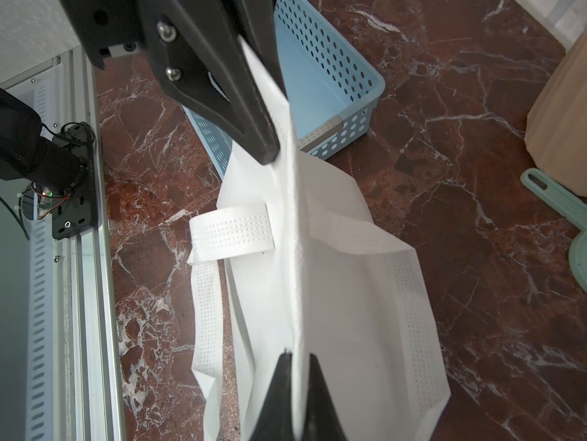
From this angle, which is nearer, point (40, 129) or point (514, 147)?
point (514, 147)

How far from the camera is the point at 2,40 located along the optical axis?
491mm

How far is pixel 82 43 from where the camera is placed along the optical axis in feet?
0.376

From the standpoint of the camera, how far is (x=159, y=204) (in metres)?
0.381

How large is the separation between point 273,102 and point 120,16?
8.3 cm

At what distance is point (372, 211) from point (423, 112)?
0.158 metres

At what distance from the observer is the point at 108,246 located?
375mm

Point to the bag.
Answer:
(352, 304)

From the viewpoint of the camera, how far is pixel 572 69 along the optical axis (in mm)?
228

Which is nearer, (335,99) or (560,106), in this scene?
(560,106)

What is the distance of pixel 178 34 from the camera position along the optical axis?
4.29 inches

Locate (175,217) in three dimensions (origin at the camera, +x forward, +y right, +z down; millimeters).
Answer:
(370, -175, -3)

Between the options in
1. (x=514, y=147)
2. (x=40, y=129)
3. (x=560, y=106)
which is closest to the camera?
(x=560, y=106)

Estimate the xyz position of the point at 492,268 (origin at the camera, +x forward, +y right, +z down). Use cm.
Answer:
(27.6, 22.5, 5.0)

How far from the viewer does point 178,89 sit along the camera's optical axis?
4.90 inches

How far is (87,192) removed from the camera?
40.0cm

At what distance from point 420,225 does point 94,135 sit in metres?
0.548

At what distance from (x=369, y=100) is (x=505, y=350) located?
11.13 inches
